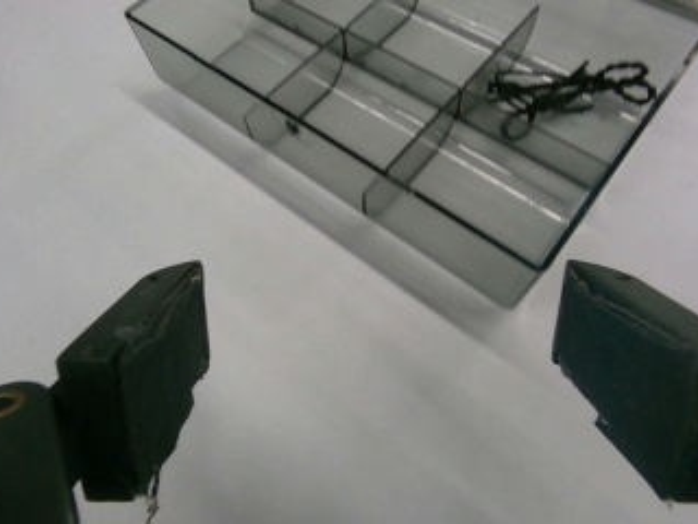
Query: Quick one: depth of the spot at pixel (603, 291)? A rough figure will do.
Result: 8 cm
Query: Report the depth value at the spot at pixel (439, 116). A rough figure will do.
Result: 18 cm
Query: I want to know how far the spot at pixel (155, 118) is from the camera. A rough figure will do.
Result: 22 cm
